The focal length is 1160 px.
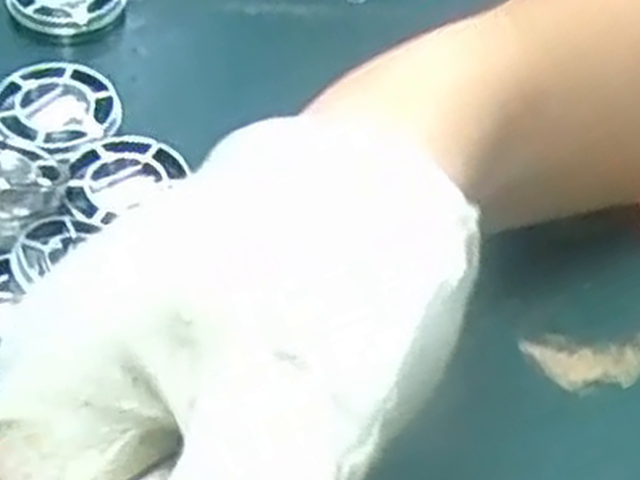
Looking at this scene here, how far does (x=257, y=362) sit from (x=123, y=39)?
23.0 cm

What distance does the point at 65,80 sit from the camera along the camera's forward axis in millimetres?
367

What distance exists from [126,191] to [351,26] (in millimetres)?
127

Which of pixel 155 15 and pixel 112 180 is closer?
pixel 112 180

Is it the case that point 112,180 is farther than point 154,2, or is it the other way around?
point 154,2

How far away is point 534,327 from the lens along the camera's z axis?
0.33 meters

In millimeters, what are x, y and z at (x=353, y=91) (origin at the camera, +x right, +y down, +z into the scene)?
(7, -32, 253)

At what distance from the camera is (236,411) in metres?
0.18

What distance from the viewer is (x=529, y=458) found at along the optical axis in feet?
0.97

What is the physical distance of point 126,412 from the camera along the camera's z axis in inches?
7.18

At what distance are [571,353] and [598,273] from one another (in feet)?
0.11

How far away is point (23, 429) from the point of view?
0.591 feet

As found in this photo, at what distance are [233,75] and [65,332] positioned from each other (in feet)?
0.75

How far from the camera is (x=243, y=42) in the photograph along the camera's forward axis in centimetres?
41.0

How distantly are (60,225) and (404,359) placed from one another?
151 millimetres

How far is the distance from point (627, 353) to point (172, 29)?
0.19 m

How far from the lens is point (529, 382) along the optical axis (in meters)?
0.31

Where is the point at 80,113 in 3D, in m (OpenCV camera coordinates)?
(-0.074, -0.039, 0.357)

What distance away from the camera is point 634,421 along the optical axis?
1.007 feet

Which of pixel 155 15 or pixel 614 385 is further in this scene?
pixel 155 15

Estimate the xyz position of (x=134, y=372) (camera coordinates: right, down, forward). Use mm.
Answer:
(-29, 21, 183)
